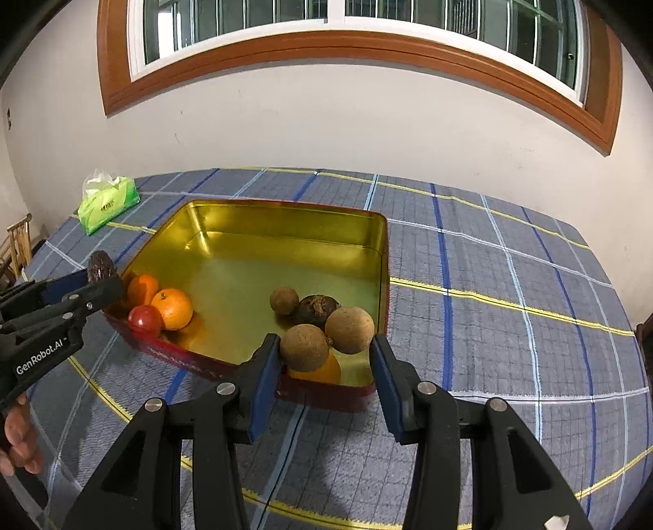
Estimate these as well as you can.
**Approaching the small brown fruit near (x=284, y=299) to sweep it over to the red fruit near (x=146, y=319): come at it from the right or left, in camera terms?**
right

**Sweeping your eyes across the image from left to right, which do you reach first, the dark wrinkled fruit near (x=314, y=310) or the red fruit near (x=146, y=319)?**
the red fruit

